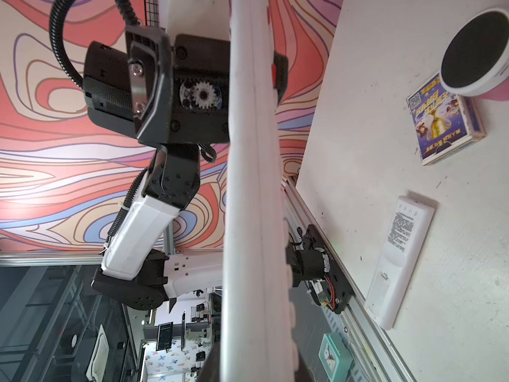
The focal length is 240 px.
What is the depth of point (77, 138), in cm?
59.7
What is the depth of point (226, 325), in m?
0.067
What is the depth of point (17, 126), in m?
0.561
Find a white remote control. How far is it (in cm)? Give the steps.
Location: (407, 230)
Endpoints: (374, 321), (417, 202)
Apparent size = sqrt((417 - 374)^2 + (321 - 202)^2) = 127 px
Actual size ≈ 17.5 cm
Distance from the camera = focal length * actual size / apparent size = 240 * 17.5 / 127 = 33.1 cm
